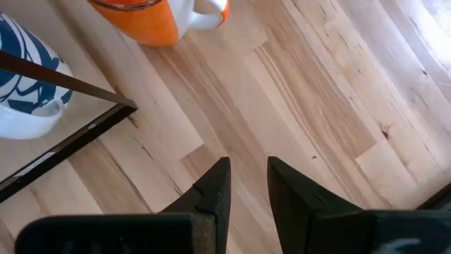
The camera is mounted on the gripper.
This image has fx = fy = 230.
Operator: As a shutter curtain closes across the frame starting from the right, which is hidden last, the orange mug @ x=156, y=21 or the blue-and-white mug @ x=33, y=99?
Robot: the blue-and-white mug
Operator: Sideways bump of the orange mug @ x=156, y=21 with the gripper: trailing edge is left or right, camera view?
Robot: right
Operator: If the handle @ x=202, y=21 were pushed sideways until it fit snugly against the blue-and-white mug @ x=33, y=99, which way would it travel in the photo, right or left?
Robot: left
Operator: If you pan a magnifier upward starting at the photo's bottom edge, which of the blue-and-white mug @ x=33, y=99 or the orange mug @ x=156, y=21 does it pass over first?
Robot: the blue-and-white mug
